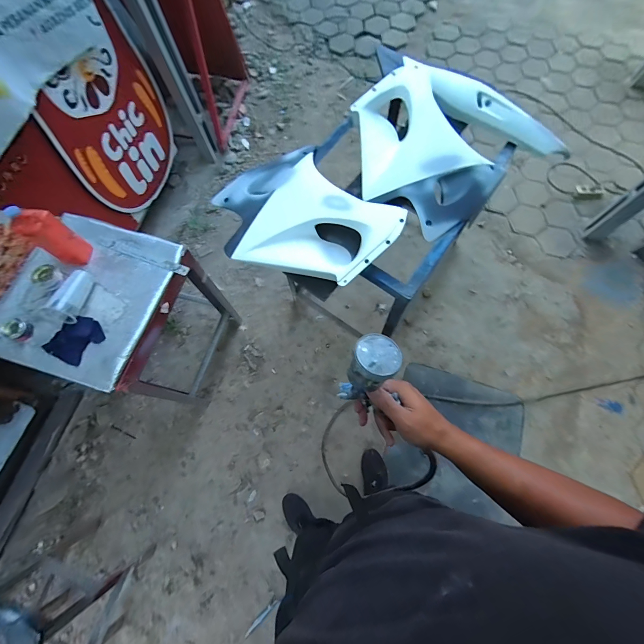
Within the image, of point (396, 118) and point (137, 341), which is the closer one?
point (137, 341)

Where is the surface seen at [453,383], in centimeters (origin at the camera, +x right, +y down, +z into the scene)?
(65.3, 30.7, 149.6)

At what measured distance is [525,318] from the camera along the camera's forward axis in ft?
5.315

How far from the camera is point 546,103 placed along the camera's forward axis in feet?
6.415

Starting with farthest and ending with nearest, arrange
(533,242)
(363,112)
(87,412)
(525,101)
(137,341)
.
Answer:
(525,101), (533,242), (87,412), (363,112), (137,341)

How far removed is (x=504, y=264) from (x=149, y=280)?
1.772 m

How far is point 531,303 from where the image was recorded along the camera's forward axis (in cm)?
163.3

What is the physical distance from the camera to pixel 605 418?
1.386 metres

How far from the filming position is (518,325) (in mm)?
1607

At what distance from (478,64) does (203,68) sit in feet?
6.085

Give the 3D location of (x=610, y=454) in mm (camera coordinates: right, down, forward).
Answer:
(1261, 579, 1319)

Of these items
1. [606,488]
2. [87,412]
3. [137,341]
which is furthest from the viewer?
[87,412]

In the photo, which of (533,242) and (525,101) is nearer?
(533,242)

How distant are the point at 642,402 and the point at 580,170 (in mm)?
1432

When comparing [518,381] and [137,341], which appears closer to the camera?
[137,341]

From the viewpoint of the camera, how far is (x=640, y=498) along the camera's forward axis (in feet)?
4.074

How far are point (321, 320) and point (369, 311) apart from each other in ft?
0.906

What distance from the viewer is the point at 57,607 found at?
1.268 meters

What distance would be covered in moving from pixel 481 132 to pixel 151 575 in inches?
89.05

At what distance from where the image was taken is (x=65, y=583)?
1.312m

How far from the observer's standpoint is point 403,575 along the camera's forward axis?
282mm

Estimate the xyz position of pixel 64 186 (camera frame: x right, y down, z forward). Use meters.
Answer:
(-1.016, -0.536, 1.191)

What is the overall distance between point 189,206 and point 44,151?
0.768m
